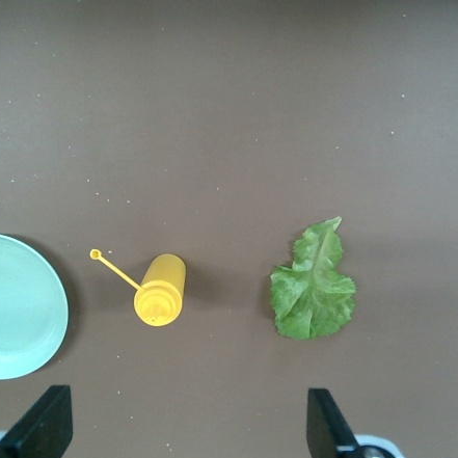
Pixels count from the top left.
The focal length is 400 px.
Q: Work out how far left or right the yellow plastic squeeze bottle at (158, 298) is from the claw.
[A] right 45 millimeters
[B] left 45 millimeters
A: [B] left 45 millimeters
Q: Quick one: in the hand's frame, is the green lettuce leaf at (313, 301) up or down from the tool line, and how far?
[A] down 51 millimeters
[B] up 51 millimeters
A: [A] down 51 millimeters
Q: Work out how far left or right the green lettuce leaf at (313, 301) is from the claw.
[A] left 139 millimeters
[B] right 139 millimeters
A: [B] right 139 millimeters
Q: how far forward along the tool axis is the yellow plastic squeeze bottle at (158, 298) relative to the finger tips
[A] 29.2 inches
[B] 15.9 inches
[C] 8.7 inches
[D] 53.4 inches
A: [C] 8.7 inches
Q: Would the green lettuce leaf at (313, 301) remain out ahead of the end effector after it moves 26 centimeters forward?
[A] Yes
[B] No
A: [A] Yes
